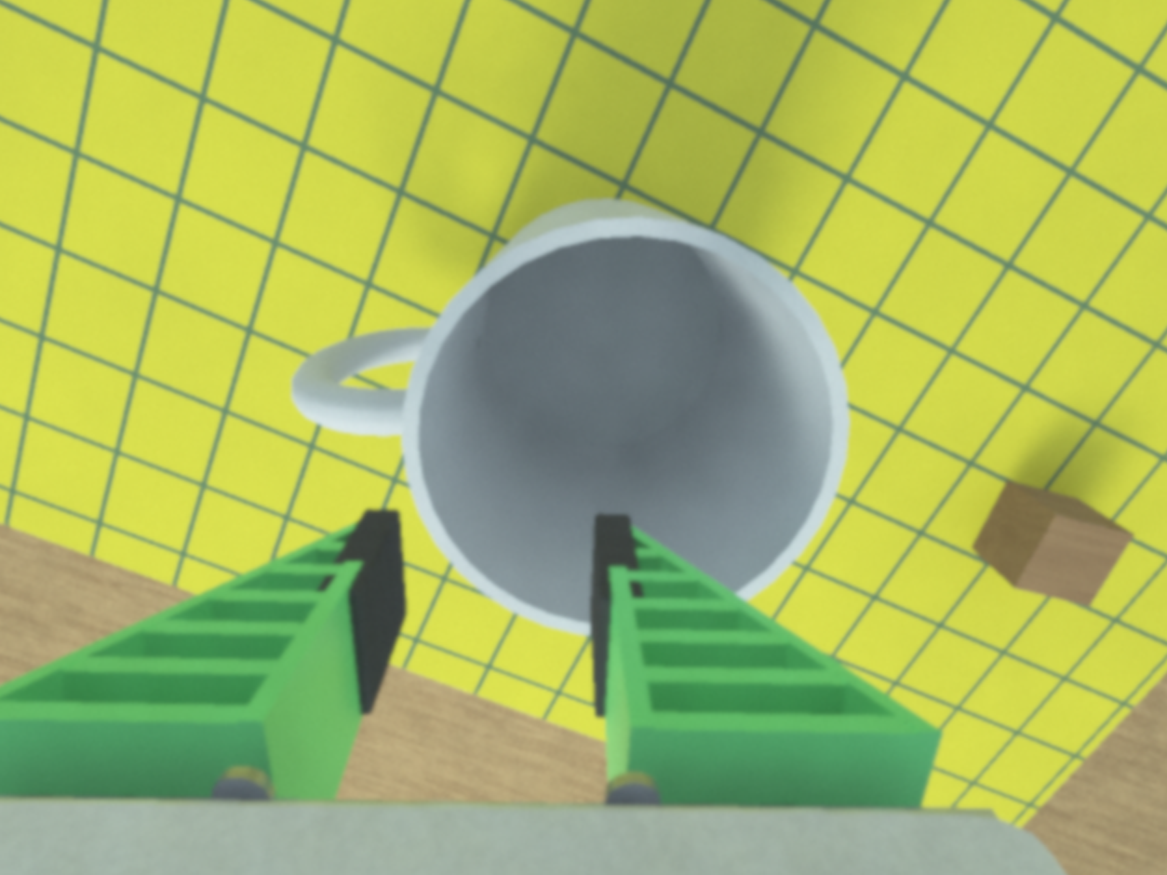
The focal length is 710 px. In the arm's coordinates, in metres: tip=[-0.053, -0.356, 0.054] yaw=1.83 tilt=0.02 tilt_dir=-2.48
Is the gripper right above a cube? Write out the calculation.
Cube: pixel (1051, 543)
Spot straight below the gripper: (537, 365)
Offset right in the picture ≈ 0.176 m
Offset up in the picture ≈ -0.049 m
Picture right, in the arm's axes = (cos(yaw), sin(yaw)) = (cos(1.83), sin(1.83)) = (-0.256, 0.967)
Picture up, in the arm's axes = (-sin(yaw), cos(yaw)) = (-0.967, -0.256)
Move = offset right × picture right + offset up × picture up = 0.176 × (-0.256, 0.967) + (-0.049) × (-0.967, -0.256) = (0.002, 0.183) m
Goal = tip + move = (-0.053, -0.356) + (0.002, 0.183) = (-0.051, -0.173) m
Distance to move = √(0.002² + 0.183²) = 0.183 m
Lined up (within 0.02 m)? 0.183 ≥ 0.02, so no
